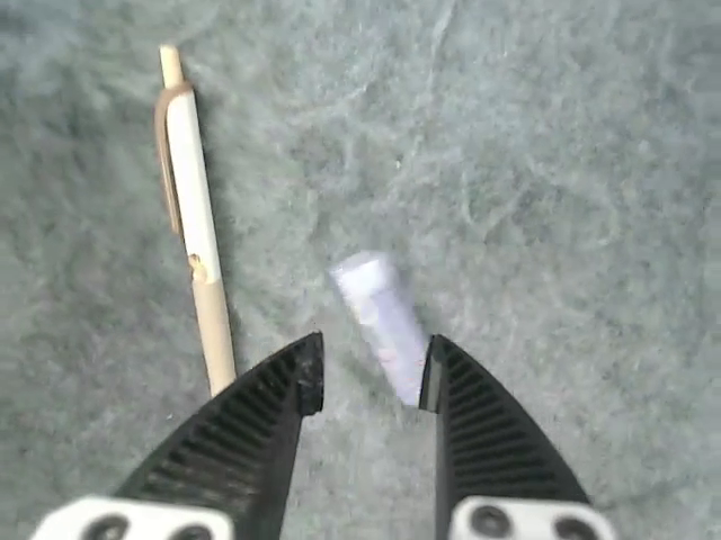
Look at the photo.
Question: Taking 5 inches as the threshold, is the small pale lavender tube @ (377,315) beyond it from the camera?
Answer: yes

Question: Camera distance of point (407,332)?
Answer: 7.8 inches

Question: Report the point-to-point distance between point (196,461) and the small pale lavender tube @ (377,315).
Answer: 4.5 inches

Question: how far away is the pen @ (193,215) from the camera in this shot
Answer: 7.1 inches

